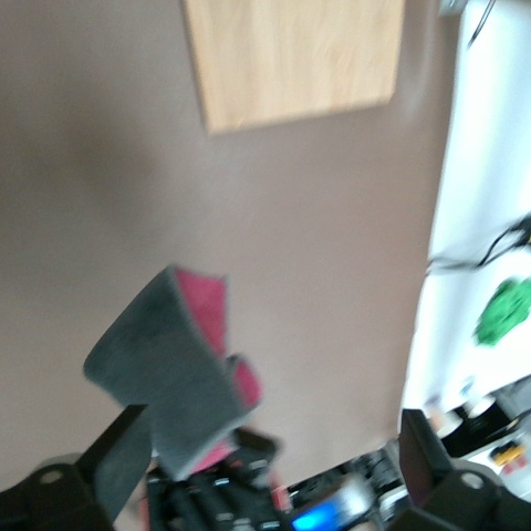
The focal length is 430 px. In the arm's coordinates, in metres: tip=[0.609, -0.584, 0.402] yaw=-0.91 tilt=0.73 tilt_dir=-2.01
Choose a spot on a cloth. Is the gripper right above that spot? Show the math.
Cloth: at (166, 365)
Where the gripper would land: (147, 97)
Offset right in the picture ~ -0.041 m, ignoring height (the point only appears right of the landing spot because of the viewpoint)
Offset up in the picture ~ -0.064 m
Picture right, in the arm's axes = (cos(yaw), sin(yaw)) = (cos(-0.91), sin(-0.91)) = (0.614, -0.790)
Picture up, in the arm's axes = (-sin(yaw), cos(yaw)) = (0.790, 0.614)
Move = offset right * picture right + offset up * picture up = -0.041 * (0.614, -0.790) + (-0.064) * (0.790, 0.614) = (-0.076, -0.007) m
Target = tip + move = (0.609, -0.584) + (-0.076, -0.007) = (0.533, -0.591) m
Distance to move = sqrt((-0.076)**2 + (-0.007)**2) = 0.076 m
Lined up (within 0.02 m)? 0.076 >= 0.02, so no
